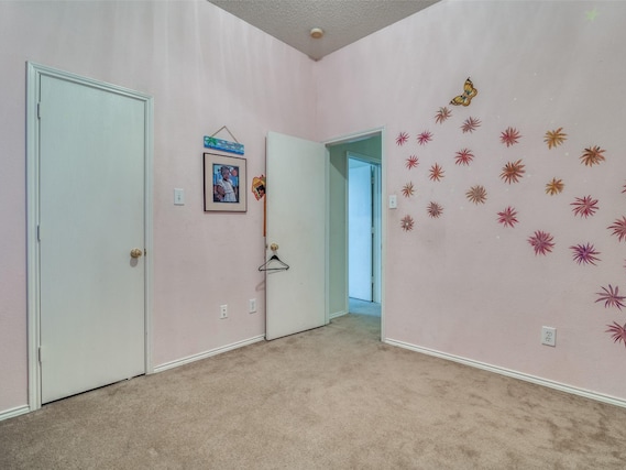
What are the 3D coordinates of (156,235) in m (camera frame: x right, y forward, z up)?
(-1.13, 2.41, 0.00)

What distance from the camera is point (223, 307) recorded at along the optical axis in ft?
9.22

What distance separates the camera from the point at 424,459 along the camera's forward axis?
1.50 meters

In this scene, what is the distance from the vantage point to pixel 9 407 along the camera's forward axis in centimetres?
185

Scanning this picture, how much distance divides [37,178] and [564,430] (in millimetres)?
3186

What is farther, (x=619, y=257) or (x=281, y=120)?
(x=281, y=120)

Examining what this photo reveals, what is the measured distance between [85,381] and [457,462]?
2179mm

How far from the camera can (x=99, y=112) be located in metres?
2.14

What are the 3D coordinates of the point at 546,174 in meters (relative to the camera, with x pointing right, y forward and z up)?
(1.54, 2.18, 0.40)

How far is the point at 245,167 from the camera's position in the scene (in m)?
2.92

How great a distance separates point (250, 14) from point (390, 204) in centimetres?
201

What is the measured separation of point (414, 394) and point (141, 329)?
1898 mm

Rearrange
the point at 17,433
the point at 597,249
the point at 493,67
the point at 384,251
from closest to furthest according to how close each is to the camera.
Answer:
the point at 17,433 → the point at 597,249 → the point at 493,67 → the point at 384,251

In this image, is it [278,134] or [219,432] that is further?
[278,134]

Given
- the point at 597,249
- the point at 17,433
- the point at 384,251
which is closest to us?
the point at 17,433

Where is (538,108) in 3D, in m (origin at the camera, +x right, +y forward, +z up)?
(1.50, 2.20, 0.84)

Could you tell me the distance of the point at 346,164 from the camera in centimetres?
388

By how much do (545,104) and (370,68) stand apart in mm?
1526

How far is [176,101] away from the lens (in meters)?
2.50

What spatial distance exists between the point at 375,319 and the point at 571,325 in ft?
6.38

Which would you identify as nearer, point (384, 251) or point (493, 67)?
point (493, 67)

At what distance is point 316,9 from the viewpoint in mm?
2728

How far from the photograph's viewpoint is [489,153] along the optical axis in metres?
2.42
